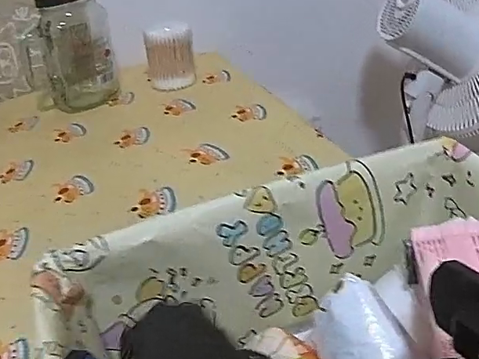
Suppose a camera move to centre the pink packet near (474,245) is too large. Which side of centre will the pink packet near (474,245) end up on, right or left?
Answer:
left
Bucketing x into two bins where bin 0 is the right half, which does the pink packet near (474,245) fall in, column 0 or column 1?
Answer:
column 0
